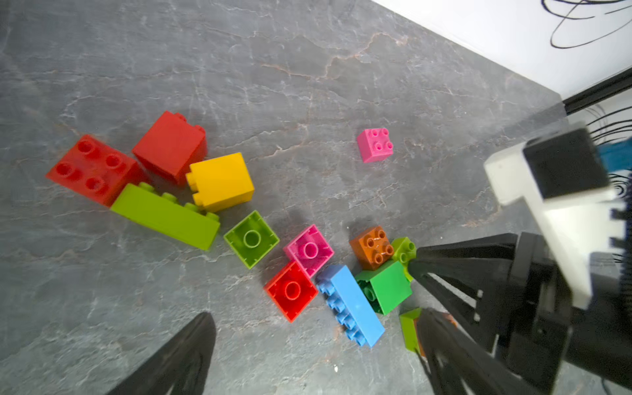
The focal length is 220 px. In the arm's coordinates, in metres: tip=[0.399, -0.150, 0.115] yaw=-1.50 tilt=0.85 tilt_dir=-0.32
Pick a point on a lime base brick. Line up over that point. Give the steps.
Lime base brick: pixel (251, 239)
Where the gripper would land: (263, 298)
Gap right in the image ≈ -0.017 m
Gap up in the image ≈ 0.043 m
Image right, in the arm's axes = (cos(yaw), sin(yaw)) = (cos(-1.50), sin(-1.50)) = (0.071, -0.997)
Image up, in the arm's axes = (-sin(yaw), cos(yaw)) = (0.997, 0.071)
Move = gap right × image right + gap up × image up = -0.017 × (0.071, -0.997) + 0.043 × (0.997, 0.071) = (0.042, 0.020) m
New position = tip + move = (0.399, -0.150) + (0.042, 0.020) = (0.441, -0.130) m
Distance to move = √(0.042² + 0.020²) = 0.047 m
Lined up already (within 0.02 m)? 0.047 ≥ 0.02, so no
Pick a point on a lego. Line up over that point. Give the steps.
Lego: pixel (95, 170)
Where the gripper would land: (263, 298)
Gap right in the image ≈ -0.117 m
Gap up in the image ≈ 0.077 m
Image right, in the arm's axes = (cos(yaw), sin(yaw)) = (cos(-1.50), sin(-1.50)) = (0.071, -0.997)
Image up, in the arm's axes = (-sin(yaw), cos(yaw)) = (0.997, 0.071)
Move = gap right × image right + gap up × image up = -0.117 × (0.071, -0.997) + 0.077 × (0.997, 0.071) = (0.068, 0.122) m
New position = tip + move = (0.399, -0.150) + (0.068, 0.122) = (0.467, -0.028) m
Distance to move = √(0.068² + 0.122²) = 0.140 m
Lined up already (within 0.02 m)? 0.140 ≥ 0.02, so no
